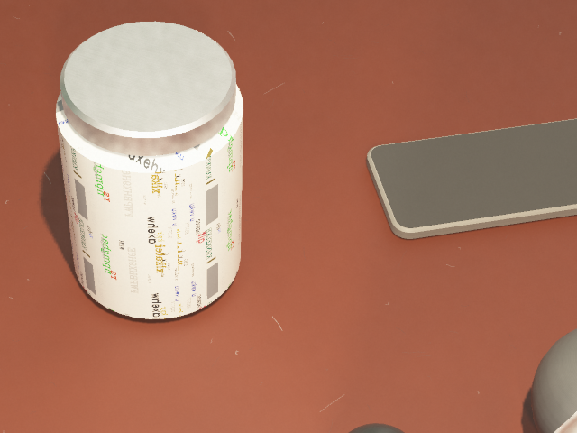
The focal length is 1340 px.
<question>How far is the phone at pixel <499, 178> from where the picture was taken? No need to be exact. Don't use digits.</question>
<answer>seventy-five centimetres</answer>
<question>Depth to the spot at <96, 142>, please. No need to be exact. Don't use digits.</question>
<answer>sixty centimetres</answer>
<question>When you look at this photo, can you tell me which of the two, the jar at pixel <152, 168> or the spot at <445, 271>, is positioned farther away from the camera that took it?</question>
<answer>the spot at <445, 271></answer>
<question>Could you check which is nearer to the camera, the spot at <169, 91> or the spot at <436, 209>?</question>
<answer>the spot at <169, 91></answer>
<question>Distance of the spot at <231, 153> from the lens? No need to be exact. Don't use digits.</question>
<answer>sixty-two centimetres</answer>
<question>does the spot at <179, 55> sit further than 100 centimetres away from the lens
Write 1 for yes and 0 for no.</question>
<answer>0</answer>
<question>What distance separates the spot at <185, 288> from the camera? No need to be exact. Don't use digits.</question>
<answer>sixty-six centimetres</answer>
